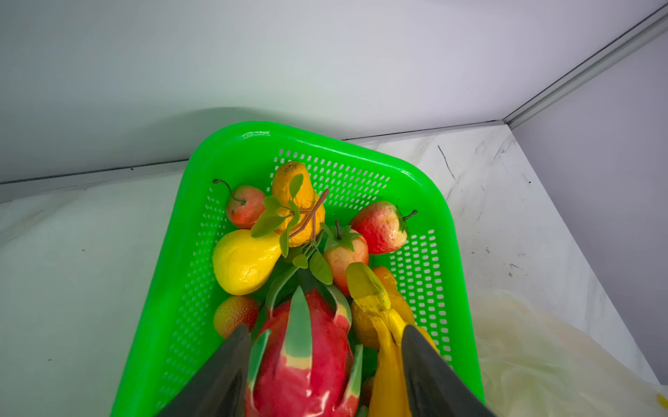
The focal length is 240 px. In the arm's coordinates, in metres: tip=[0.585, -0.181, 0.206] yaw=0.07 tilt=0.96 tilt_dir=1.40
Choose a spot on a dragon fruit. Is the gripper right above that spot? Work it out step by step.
Dragon fruit: pixel (307, 360)
Going straight down, the gripper lands at: (286, 335)
Error right in the image ≈ 0.016 m
Error up in the image ≈ -0.015 m
Image right, in the arm's axes = (cos(yaw), sin(yaw)) = (cos(0.07), sin(0.07)) = (0.998, 0.070)
Image up, in the arm's axes = (-sin(yaw), cos(yaw)) = (-0.070, 0.998)
Move = error right × image right + error up × image up = 0.016 × (0.998, 0.070) + (-0.015) × (-0.070, 0.998) = (0.017, -0.014) m
Target = tip + move = (0.585, -0.181) + (0.017, -0.014) = (0.602, -0.195) m
Distance to move = √(0.017² + (-0.014)²) = 0.022 m
Lined up (within 0.02 m)? 0.022 ≥ 0.02, so no
